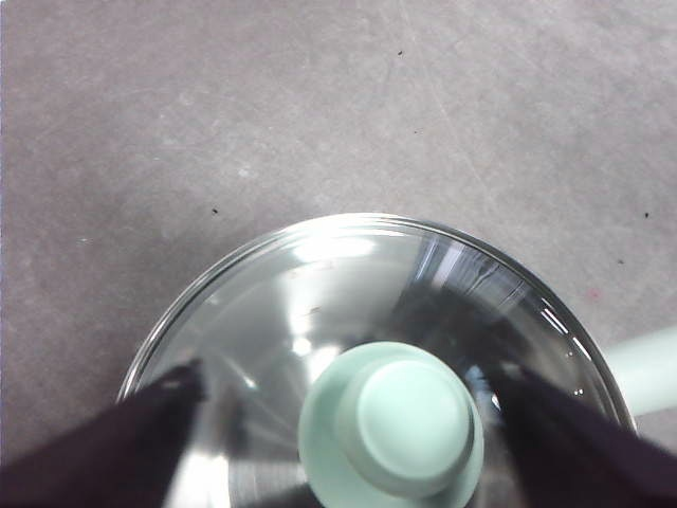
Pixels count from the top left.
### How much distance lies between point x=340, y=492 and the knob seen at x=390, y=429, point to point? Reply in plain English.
I get 24 millimetres.

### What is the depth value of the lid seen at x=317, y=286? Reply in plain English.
The camera is 165 millimetres from the lid seen at x=317, y=286.

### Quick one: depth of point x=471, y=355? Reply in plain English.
The camera is 170 millimetres from point x=471, y=355.

